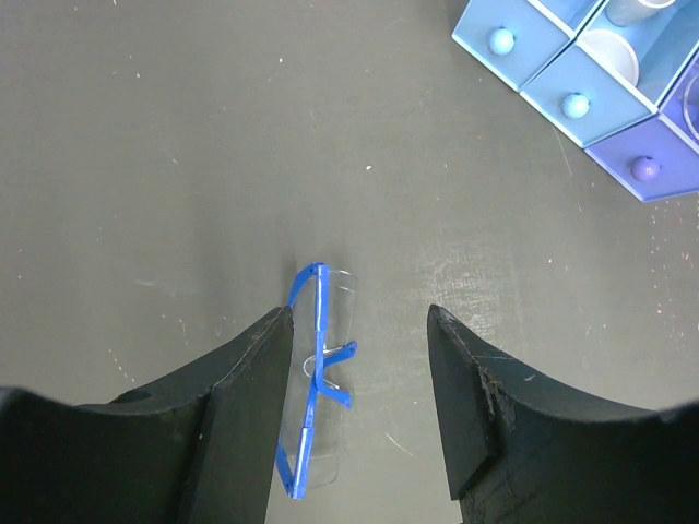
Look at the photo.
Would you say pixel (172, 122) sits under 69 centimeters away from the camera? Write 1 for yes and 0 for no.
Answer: 1
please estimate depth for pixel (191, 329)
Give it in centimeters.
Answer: Estimated at 30.6 centimeters.
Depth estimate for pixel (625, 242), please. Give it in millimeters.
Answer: Around 365 millimeters.
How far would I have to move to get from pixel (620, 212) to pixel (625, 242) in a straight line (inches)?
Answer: Roughly 1.1 inches in a straight line.
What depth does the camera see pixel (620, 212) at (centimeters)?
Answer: Roughly 36.7 centimeters.
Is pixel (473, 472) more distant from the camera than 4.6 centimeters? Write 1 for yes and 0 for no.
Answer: 1
